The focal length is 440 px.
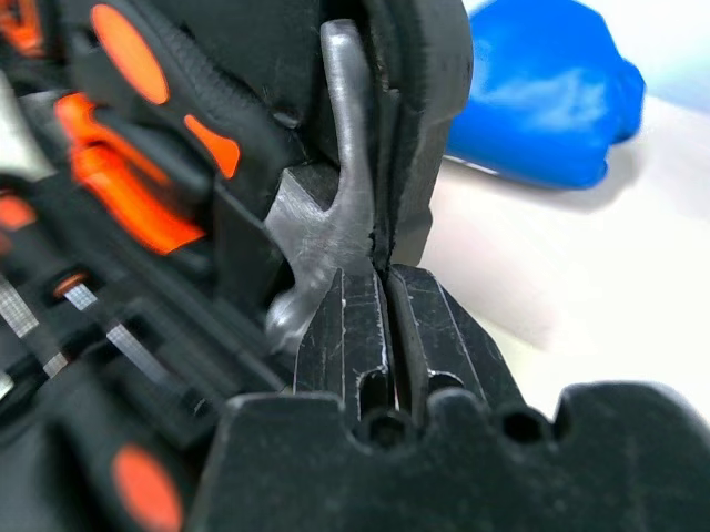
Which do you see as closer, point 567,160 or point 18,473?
point 18,473

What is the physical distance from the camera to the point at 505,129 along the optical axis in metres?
0.234

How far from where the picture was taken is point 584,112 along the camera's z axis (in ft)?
0.744

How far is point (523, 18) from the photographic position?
232mm

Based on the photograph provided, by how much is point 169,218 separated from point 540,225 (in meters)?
0.208

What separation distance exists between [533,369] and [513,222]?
0.102 m

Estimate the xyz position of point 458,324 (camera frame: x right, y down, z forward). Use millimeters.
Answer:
(19, 10, 76)

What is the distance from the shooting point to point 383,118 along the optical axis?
0.284 feet

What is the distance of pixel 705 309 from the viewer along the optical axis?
0.226 meters

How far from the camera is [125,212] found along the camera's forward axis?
0.180 m

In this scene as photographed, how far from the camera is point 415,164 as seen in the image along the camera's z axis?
91mm

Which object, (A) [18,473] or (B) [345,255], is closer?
(B) [345,255]

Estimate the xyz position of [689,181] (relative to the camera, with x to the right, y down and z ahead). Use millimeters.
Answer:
(247, -62, 314)

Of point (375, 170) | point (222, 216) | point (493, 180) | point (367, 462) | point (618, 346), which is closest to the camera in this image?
point (367, 462)

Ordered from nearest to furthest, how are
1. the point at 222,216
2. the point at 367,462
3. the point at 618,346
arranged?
the point at 367,462 → the point at 222,216 → the point at 618,346

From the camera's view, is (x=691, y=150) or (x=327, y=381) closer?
(x=327, y=381)

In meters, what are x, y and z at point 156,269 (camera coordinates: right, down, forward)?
(-0.080, 0.002, 0.182)

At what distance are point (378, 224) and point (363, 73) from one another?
3.3 cm

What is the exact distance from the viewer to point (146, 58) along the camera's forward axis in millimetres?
124

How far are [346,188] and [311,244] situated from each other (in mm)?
24

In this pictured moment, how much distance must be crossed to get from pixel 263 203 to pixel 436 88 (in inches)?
2.41

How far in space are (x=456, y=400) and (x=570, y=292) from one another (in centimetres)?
19.4

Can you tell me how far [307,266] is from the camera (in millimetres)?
125
